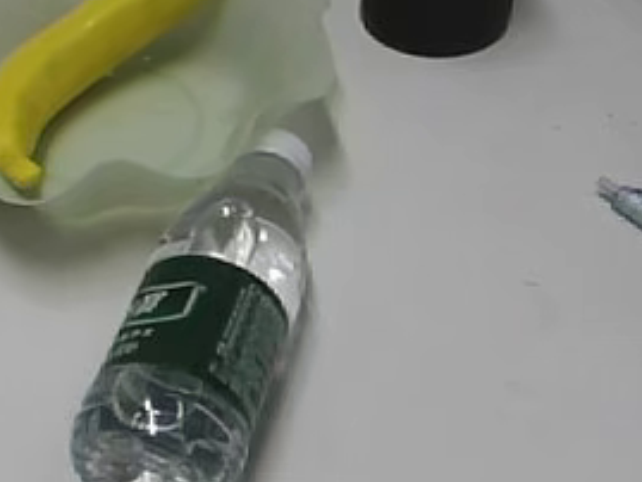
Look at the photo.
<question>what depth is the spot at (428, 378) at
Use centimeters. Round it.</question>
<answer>Roughly 46 cm from the viewpoint.</answer>
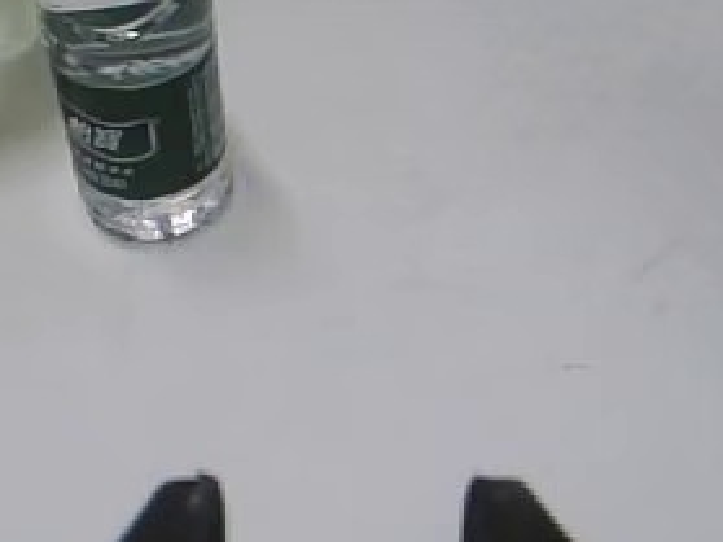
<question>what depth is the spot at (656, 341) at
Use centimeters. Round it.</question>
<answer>Roughly 45 cm from the viewpoint.</answer>
